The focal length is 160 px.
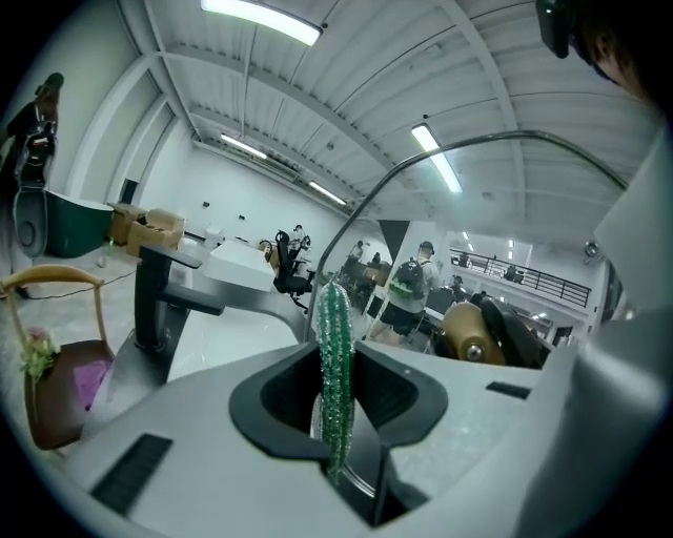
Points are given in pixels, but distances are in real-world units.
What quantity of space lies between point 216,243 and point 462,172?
5.544 metres

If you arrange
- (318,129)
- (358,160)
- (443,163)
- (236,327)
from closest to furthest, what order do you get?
1. (236,327)
2. (443,163)
3. (318,129)
4. (358,160)

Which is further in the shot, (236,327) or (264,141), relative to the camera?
(264,141)

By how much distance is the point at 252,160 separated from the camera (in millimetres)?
3627

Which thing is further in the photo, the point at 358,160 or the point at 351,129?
the point at 358,160

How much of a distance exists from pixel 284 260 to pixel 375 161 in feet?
7.156

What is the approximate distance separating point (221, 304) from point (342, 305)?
25.4cm

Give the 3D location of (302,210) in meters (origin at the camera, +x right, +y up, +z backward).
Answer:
(-1.026, 1.811, -4.907)

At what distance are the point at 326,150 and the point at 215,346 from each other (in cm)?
361.4

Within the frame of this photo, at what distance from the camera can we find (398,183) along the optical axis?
264.5 centimetres

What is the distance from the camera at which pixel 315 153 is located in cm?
307.7

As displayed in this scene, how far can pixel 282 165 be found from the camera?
3762mm

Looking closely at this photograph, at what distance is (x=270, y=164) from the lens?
3781mm

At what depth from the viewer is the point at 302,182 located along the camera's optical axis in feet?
14.617

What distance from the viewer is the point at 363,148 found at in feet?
6.968

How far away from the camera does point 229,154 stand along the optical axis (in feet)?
10.986

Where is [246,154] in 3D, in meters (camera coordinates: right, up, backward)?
(-2.464, 3.154, -3.584)
